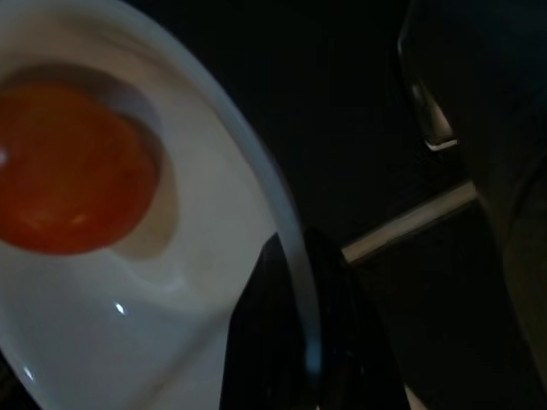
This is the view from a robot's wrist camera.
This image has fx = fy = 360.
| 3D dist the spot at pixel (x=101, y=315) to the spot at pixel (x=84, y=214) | 67 mm. |
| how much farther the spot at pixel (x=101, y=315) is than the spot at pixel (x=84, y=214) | 47 mm. |
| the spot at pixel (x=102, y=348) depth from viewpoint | 153 mm. |
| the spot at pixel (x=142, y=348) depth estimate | 150 mm. |
